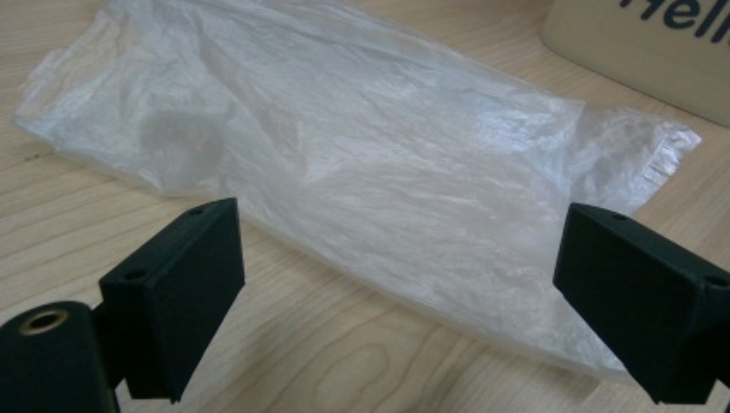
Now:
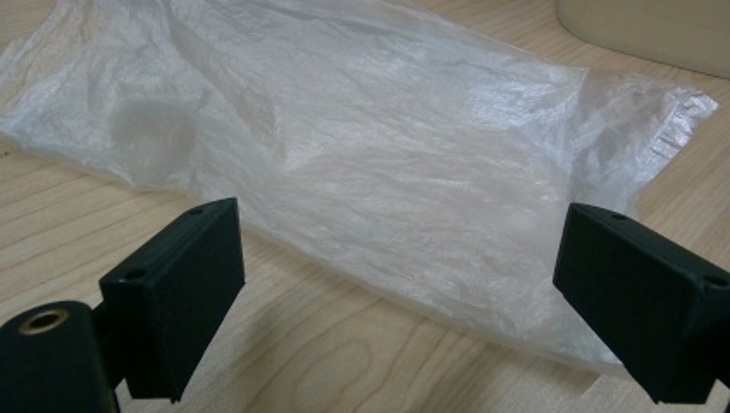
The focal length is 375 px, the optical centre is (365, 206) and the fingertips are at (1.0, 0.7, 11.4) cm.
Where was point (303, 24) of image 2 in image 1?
[325, 48]
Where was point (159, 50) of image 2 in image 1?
[188, 65]
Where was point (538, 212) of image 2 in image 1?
[540, 230]
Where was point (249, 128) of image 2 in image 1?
[272, 141]
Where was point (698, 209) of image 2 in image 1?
[684, 233]
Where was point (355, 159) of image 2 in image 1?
[372, 174]
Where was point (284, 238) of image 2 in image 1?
[308, 244]
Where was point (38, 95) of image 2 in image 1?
[73, 101]
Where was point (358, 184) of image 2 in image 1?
[375, 198]
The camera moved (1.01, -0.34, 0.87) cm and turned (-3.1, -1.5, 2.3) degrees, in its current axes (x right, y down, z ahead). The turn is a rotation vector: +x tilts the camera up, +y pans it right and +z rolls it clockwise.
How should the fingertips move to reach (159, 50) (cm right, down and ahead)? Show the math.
Same point in image 1: (188, 65)
Lens distortion: small
With the camera's turn undone = (188, 65) rotated by (3.1, 1.5, -2.3) degrees = (190, 50)
Parallax in x = 190 - 159 = 31 px
Pixels from centre = 190 - 365 = -175 px
Depth = (focal length * move right - pixels from centre * move ahead) / parallax = (375 * 1.01 - (-175) * 0.87) / 31 = (378.75 - (-152.25)) / 31 = 531 / 31 = 17.1 cm
Right of the camera = (x - centre x) * depth / focal length = (159 - 365) * 17.1 / 375 = -9.4 cm
Down from the camera = (y - centre y) * depth / focal length = (50 - 206) * 17.1 / 375 = -7.1 cm
From the fingertips = (right, down, depth) - fingertips = (-9.4, -7.1, 17.1) - (1.0, 0.7, 11.4) = (-10.4, -7.8, 5.7) cm
Is that point where the fingertips would close? no
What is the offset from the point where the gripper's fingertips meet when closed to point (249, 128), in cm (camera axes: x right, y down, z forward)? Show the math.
Same point in image 1: (272, 141)
Lens distortion: small
With the camera's turn undone = (272, 141) rotated by (3.1, 1.5, -2.3) degrees = (278, 124)
Parallax in x = 278 - 249 = 29 px
Pixels from centre = 278 - 365 = -87 px
Depth = (focal length * move right - pixels from centre * move ahead) / parallax = (375 * 1.01 - (-87) * 0.87) / 29 = (378.75 - (-75.69)) / 29 = 454.44 / 29 = 15.7 cm
Right of the camera = (x - centre x) * depth / focal length = (249 - 365) * 15.7 / 375 = -4.9 cm
Down from the camera = (y - centre y) * depth / focal length = (128 - 206) * 15.7 / 375 = -3.3 cm
From the fingertips = (right, down, depth) - fingertips = (-4.9, -3.3, 15.7) - (1.0, 0.7, 11.4) = (-5.9, -4.0, 4.3) cm
Is that point where the fingertips would close? no
